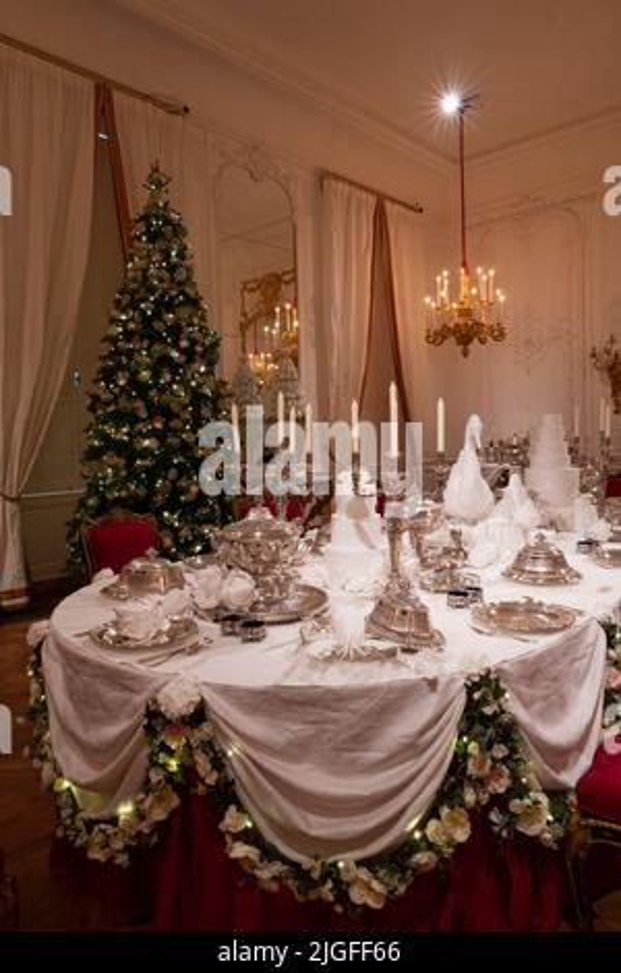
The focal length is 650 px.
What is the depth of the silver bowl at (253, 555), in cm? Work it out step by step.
Edges: (223, 527), (286, 596)
Actual span ≈ 29.1 cm
Span in the image = √((286 - 223)² + (596 - 527)²) = 93 px
Distance = focal length × actual span / span in the image = 650 × 29.1 / 93 = 203.4 cm
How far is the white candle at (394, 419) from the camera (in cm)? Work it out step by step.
Edges: (393, 381), (394, 457)
Actual span ≈ 19.5 cm
Span in the image = √((394 - 393)² + (457 - 381)²) = 76 px
Distance = focal length × actual span / span in the image = 650 × 19.5 / 76 = 166.8 cm
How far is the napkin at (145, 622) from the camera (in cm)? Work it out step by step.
Edges: (115, 622), (168, 622)
Actual span ≈ 13.5 cm
Span in the image = 168 - 115 = 53 px
Distance = focal length × actual span / span in the image = 650 × 13.5 / 53 = 165.6 cm
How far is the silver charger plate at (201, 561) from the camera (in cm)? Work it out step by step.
Edges: (183, 567), (217, 557)
Actual span ≈ 14.3 cm
Span in the image = √((217 - 183)² + (567 - 557)²) = 35 px
Distance = focal length × actual span / span in the image = 650 × 14.3 / 35 = 265.6 cm
